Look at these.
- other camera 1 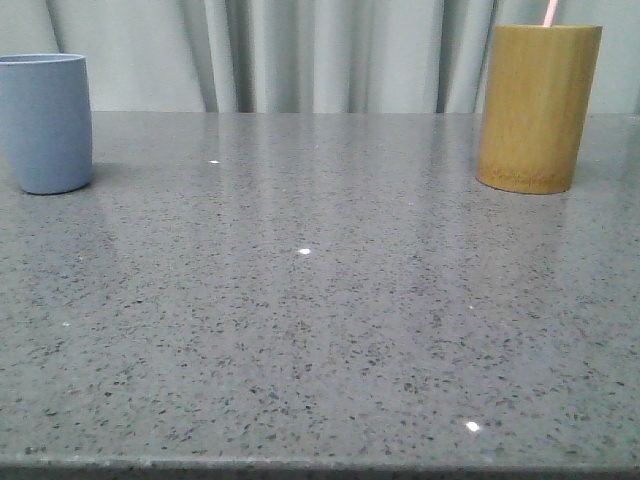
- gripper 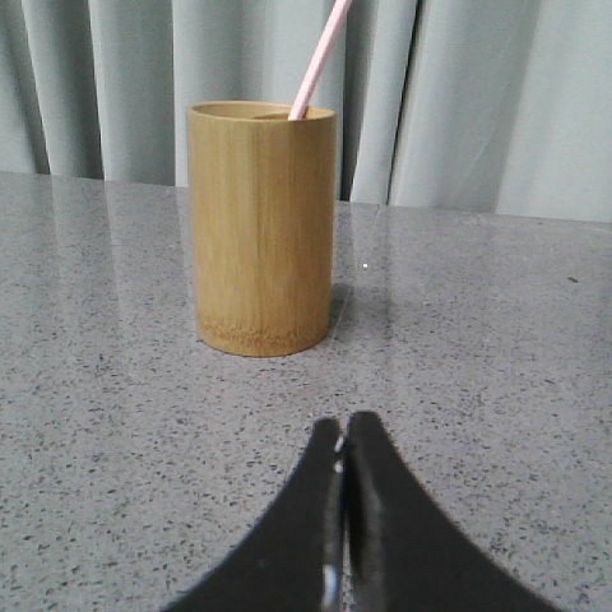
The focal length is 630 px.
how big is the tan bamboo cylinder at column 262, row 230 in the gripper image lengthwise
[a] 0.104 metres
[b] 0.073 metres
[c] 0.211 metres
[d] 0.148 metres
d
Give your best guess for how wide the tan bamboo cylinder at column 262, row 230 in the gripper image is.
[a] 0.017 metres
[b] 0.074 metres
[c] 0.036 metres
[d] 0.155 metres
b
